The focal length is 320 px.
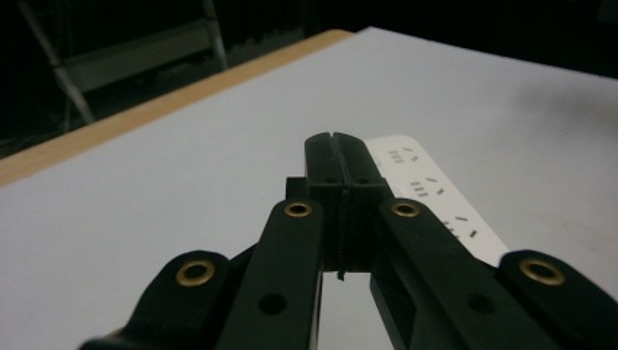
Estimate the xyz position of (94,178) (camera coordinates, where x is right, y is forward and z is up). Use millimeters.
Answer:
(-219, 321, -5)

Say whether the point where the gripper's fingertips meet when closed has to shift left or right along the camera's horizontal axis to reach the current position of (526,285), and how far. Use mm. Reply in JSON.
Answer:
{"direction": "right", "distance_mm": 29}

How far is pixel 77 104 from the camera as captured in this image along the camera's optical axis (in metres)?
1.433

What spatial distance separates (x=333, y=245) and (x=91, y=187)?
317mm

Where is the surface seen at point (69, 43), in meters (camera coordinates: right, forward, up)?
(-1.227, 1.612, 0.676)

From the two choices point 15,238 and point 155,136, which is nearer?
point 15,238

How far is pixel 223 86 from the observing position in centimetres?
50.6

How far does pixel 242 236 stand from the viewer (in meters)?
0.256

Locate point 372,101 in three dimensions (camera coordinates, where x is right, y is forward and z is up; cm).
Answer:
(8.5, 41.1, 9.5)

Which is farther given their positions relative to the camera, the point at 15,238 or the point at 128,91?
the point at 128,91

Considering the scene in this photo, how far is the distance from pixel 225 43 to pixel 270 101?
207.1 cm

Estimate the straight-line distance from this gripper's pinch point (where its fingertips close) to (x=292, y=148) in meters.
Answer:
0.236

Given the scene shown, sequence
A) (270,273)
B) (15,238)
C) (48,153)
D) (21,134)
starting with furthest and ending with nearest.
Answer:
(21,134) → (48,153) → (15,238) → (270,273)

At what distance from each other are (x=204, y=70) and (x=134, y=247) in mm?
2042

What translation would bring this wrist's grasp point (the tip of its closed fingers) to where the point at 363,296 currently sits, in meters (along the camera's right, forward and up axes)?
(0.027, 0.100, -0.076)

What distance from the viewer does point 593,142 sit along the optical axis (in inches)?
12.69

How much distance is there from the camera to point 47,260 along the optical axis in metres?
0.248

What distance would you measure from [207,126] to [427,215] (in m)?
0.353

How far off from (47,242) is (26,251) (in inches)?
0.56

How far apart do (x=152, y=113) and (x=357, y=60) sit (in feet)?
1.072

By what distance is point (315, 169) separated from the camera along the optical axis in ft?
0.299

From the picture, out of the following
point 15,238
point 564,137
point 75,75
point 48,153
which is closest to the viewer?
point 15,238

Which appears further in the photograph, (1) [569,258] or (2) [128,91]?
(2) [128,91]

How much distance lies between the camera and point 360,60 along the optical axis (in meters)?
0.511

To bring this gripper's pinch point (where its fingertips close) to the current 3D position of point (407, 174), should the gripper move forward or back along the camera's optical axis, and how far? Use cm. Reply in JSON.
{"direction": "forward", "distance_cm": 14.5}

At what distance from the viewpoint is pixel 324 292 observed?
8.51 inches

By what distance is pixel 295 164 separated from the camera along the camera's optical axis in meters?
0.324
